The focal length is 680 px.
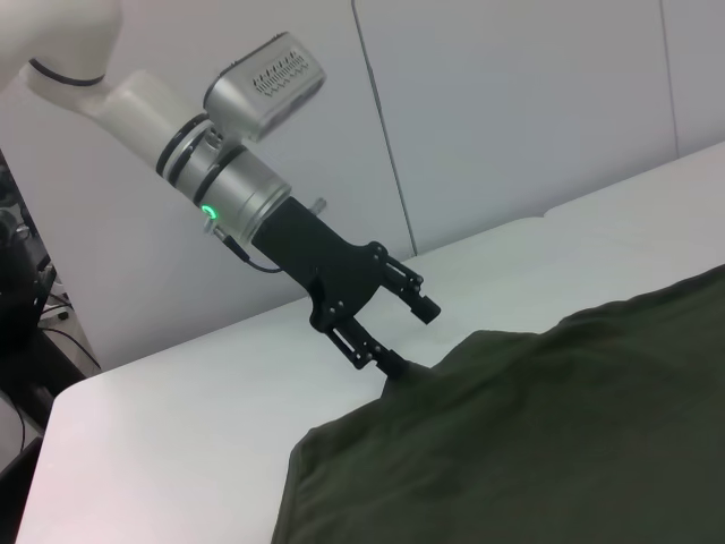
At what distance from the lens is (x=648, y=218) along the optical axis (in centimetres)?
75.4

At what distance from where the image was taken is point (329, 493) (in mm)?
444

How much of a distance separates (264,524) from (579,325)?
283 millimetres

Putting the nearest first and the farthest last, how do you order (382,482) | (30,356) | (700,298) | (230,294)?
(382,482) < (700,298) < (230,294) < (30,356)

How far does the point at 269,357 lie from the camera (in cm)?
68.7

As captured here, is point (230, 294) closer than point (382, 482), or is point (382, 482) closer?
point (382, 482)

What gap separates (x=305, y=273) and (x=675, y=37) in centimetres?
64.0

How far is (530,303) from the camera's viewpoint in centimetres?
63.9

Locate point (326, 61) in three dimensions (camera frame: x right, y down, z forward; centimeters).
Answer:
(-4.8, -24.1, 77.8)

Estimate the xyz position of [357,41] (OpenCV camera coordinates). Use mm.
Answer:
(-13, -264, 781)

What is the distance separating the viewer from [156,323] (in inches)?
31.99

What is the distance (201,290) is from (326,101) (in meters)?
0.266

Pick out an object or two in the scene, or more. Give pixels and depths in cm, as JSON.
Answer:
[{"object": "shirt", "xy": [566, 431], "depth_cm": 43.7}, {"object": "pale wall", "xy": [510, 113], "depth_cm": 85.3}]

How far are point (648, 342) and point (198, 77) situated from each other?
52.8cm

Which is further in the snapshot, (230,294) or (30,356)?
(30,356)

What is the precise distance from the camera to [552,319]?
59.8 cm

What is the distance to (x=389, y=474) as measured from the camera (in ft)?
1.454

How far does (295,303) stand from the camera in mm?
818
